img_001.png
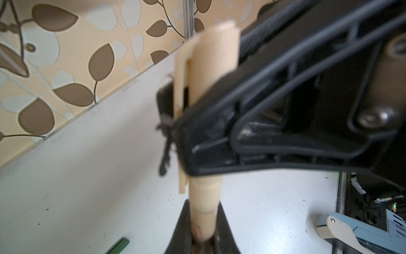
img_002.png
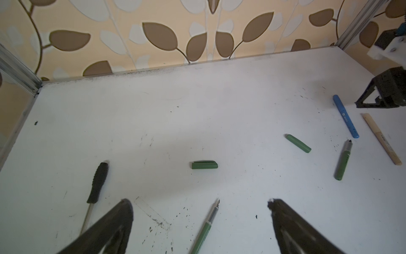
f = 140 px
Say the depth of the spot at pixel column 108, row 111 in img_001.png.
The camera sees the spot at pixel column 108, row 111 in img_001.png at a depth of 0.452 m.
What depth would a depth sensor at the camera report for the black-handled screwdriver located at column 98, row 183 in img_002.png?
The camera's distance to the black-handled screwdriver located at column 98, row 183 in img_002.png comes out to 0.285 m.
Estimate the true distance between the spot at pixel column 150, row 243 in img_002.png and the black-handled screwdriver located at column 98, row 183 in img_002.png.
The black-handled screwdriver located at column 98, row 183 in img_002.png lies at a distance from the spot at pixel column 150, row 243 in img_002.png of about 0.152 m.
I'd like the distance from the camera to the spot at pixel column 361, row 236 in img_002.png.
The camera's distance to the spot at pixel column 361, row 236 in img_002.png comes out to 0.261 m.
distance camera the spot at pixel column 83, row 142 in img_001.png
The camera sees the spot at pixel column 83, row 142 in img_001.png at a depth of 0.391 m.
